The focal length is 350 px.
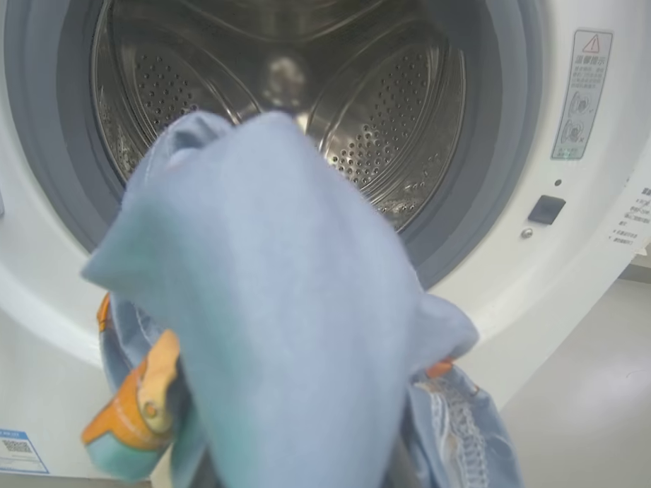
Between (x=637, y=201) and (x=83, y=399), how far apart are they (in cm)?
49.2

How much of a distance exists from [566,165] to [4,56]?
0.36 metres

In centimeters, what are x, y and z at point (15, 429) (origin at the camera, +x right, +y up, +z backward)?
(-31.2, -18.7, -32.3)

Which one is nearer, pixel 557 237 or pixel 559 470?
pixel 557 237

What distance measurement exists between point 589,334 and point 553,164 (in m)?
0.96

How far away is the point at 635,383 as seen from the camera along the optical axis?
0.82 metres

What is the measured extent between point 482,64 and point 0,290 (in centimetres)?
37.1

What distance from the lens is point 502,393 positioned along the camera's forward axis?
387 mm

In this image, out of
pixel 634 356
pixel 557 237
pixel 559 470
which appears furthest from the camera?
pixel 634 356

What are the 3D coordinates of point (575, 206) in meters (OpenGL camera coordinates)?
(0.194, 0.029, -0.268)

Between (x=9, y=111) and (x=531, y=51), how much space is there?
30.5cm

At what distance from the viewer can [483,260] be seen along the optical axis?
0.962 feet

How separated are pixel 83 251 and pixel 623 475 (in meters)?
0.90

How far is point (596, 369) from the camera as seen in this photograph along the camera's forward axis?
0.84m

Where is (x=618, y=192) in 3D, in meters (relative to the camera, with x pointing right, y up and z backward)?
(0.212, 0.037, -0.248)

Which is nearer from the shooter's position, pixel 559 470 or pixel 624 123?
pixel 624 123

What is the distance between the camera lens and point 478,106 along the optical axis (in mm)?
242

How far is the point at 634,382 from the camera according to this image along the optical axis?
0.83 metres

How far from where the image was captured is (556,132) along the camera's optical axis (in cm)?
23.5

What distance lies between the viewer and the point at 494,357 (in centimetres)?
34.2

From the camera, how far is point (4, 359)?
0.870 feet

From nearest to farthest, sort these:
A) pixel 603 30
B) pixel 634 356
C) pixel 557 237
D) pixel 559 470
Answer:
pixel 603 30 < pixel 557 237 < pixel 559 470 < pixel 634 356

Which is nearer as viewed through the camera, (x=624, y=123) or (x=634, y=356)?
(x=624, y=123)
